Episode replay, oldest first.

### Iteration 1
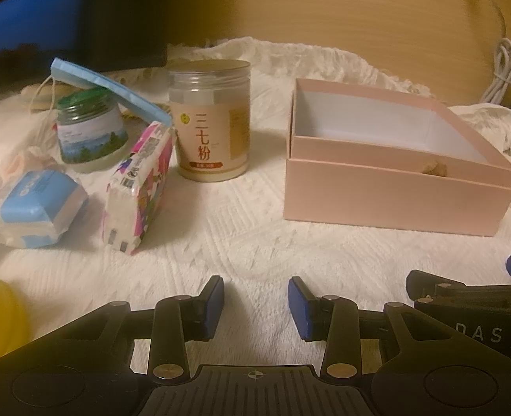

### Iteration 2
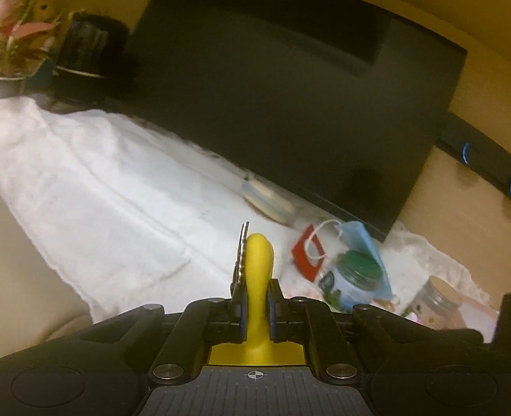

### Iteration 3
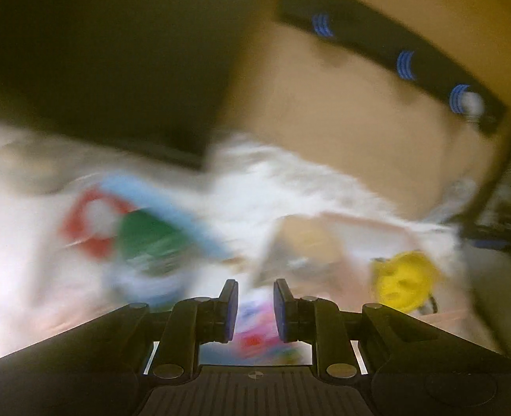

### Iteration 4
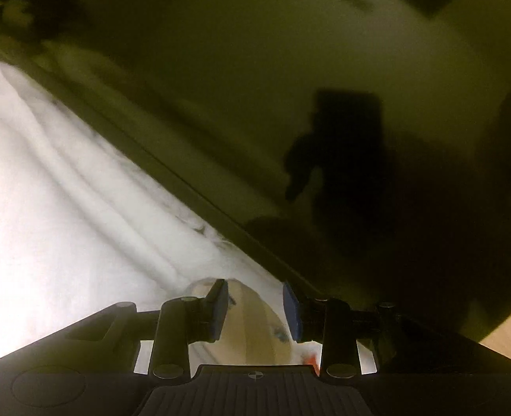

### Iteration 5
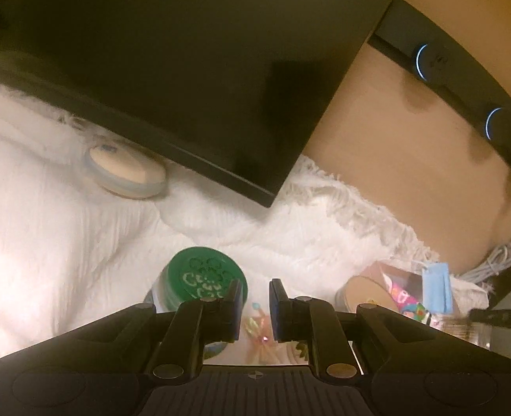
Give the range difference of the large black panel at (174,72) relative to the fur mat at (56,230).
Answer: 4.4 cm
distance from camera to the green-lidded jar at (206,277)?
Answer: 23.0 cm
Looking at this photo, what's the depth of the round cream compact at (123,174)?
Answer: 30.1 cm
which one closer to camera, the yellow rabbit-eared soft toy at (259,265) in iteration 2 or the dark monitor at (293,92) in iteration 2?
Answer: The yellow rabbit-eared soft toy
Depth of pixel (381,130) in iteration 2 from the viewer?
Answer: 47.9 cm
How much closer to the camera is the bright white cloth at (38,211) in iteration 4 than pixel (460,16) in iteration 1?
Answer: 8.6 cm
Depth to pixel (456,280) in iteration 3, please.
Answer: 45.6 cm
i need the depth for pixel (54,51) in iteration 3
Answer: 26.3 cm
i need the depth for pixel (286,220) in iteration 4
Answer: 25.3 cm
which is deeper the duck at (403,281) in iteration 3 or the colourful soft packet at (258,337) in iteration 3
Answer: The duck
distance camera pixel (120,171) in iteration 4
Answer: 29.2 cm
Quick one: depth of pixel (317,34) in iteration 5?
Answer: 24.2 cm
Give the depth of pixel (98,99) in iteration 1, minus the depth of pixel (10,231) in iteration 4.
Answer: 7.2 cm
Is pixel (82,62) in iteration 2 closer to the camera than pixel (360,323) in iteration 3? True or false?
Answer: False
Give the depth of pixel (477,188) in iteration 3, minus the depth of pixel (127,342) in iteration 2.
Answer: 46.3 cm
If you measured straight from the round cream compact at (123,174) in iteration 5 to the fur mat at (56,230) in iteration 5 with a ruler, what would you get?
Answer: 9.9 cm
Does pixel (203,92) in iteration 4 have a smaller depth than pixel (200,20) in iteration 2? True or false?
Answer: True
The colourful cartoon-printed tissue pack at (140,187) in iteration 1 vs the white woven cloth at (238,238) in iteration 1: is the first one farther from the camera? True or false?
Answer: False
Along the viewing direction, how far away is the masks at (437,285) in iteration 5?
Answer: 36.8 cm
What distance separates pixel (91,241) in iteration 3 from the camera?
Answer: 28.7 cm
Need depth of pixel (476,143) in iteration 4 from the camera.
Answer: 17.3 cm
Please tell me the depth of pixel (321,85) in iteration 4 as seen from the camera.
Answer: 20.2 cm
